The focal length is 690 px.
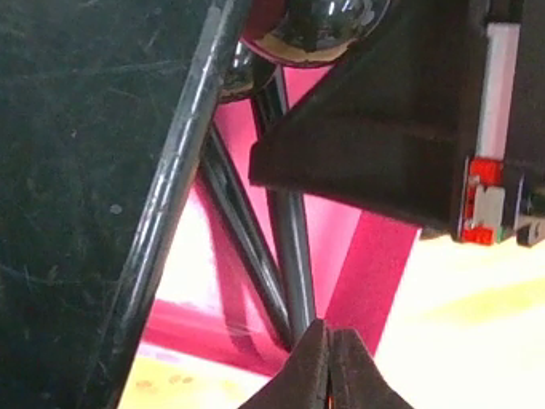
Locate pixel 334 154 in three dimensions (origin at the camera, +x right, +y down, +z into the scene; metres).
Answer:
(0.018, -0.014, 0.200)

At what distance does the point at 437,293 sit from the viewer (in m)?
0.30

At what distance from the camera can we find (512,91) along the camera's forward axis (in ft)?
0.47

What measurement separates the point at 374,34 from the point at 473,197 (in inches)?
2.16

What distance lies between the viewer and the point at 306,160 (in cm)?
20.8

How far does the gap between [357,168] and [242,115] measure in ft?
0.26

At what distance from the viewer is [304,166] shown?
0.684 feet

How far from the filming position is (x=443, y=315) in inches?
11.94

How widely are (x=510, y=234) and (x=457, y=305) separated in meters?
0.16

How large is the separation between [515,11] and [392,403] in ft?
0.32

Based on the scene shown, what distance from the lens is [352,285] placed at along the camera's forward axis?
0.27 meters

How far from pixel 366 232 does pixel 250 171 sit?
0.07 meters

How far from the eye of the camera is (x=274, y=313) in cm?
25.5

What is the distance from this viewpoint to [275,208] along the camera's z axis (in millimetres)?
249

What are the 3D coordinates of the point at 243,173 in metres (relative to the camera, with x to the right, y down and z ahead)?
(-0.010, -0.011, 0.264)

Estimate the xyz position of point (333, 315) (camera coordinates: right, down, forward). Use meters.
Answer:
(0.024, 0.044, 0.271)

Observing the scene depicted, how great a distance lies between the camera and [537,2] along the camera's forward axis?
0.450 ft
